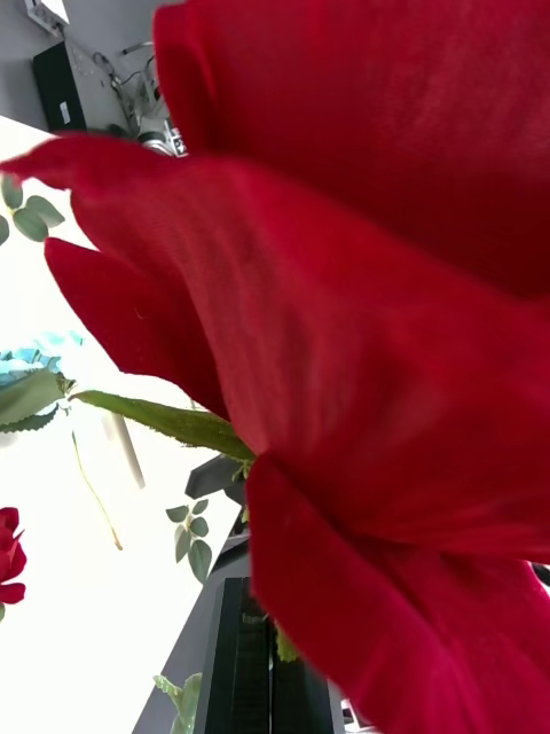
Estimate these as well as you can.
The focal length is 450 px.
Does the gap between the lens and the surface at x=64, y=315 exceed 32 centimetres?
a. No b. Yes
b
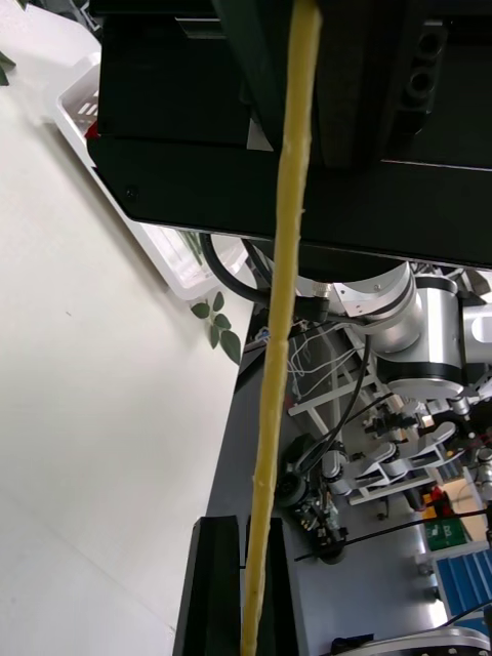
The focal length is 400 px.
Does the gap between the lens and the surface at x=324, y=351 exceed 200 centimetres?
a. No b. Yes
b
